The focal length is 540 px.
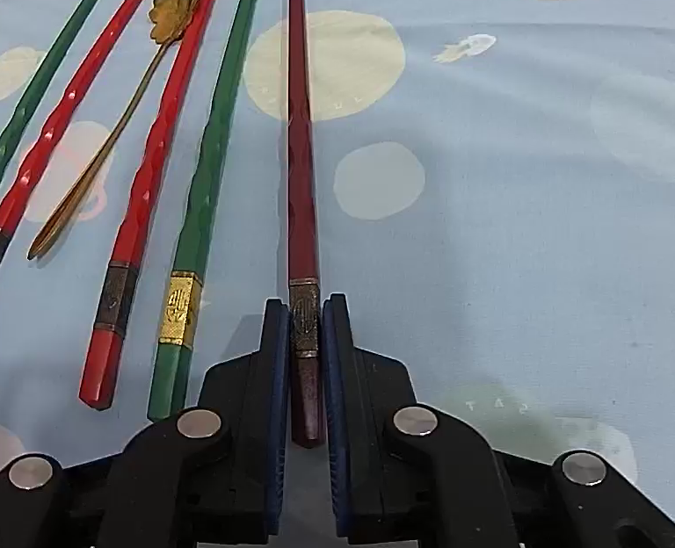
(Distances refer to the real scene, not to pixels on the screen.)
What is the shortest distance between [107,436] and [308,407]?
0.05 m

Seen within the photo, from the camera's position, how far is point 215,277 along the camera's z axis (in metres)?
0.14

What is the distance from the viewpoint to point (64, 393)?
133mm

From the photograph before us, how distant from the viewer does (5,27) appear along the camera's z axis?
0.21 m

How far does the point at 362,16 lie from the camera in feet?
0.56

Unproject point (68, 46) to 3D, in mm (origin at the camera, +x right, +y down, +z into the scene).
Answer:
(-114, -92, 194)

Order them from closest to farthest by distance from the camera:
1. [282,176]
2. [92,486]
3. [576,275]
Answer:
1. [92,486]
2. [576,275]
3. [282,176]

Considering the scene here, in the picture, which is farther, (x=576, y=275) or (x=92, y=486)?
(x=576, y=275)

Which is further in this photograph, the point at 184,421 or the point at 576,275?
the point at 576,275

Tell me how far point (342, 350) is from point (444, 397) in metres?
0.03

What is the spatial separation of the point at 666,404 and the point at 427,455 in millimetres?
71

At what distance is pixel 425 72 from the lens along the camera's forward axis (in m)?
0.16

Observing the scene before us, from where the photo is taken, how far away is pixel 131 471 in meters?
0.07

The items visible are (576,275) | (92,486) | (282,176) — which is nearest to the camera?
(92,486)

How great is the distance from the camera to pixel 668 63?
0.461ft

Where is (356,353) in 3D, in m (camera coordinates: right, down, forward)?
(0.004, 0.015, 0.102)

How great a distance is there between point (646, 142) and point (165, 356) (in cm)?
14.1

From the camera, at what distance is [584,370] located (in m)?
0.12

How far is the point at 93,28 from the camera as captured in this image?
0.20m

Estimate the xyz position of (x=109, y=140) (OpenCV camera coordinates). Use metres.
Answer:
(-0.077, -0.043, 0.167)

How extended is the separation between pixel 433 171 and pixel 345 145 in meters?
0.03

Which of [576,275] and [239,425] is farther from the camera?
[576,275]
